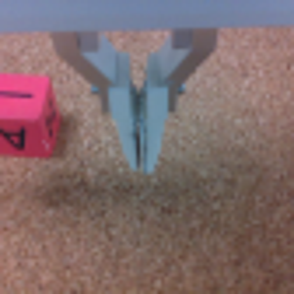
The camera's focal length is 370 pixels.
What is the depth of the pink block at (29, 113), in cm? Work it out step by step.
Real size ≈ 4.5 cm
Edges: (29, 78), (29, 155)
Apparent size = 155 - 78 = 77 px
Depth = focal length · real size / apparent size = 370 · 4.5 / 77 = 21.6 cm
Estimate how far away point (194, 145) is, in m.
0.233
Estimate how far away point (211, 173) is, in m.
0.221
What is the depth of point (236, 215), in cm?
20.5
